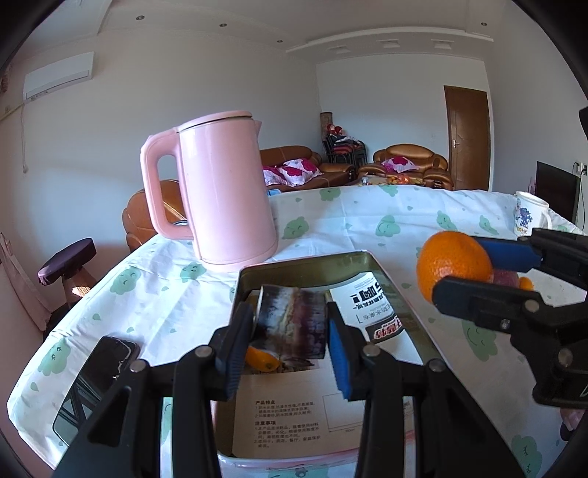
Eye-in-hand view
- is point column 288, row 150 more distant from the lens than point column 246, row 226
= Yes
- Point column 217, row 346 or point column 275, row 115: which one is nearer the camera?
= point column 217, row 346
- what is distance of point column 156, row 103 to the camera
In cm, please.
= 171.7
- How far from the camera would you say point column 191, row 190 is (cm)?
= 28.6
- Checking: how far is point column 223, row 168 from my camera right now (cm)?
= 27.8
